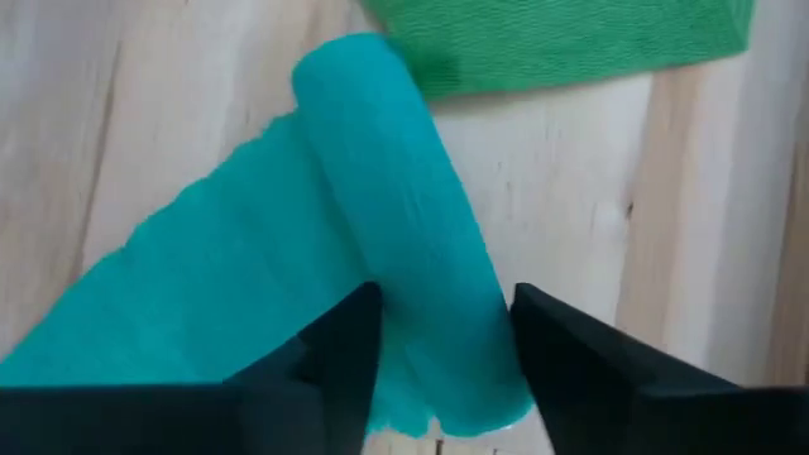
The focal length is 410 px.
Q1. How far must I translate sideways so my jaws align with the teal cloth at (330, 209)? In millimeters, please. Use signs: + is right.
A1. -33

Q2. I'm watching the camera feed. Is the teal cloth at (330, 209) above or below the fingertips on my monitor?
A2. above

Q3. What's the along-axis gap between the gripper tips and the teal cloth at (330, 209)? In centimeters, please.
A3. 1.3

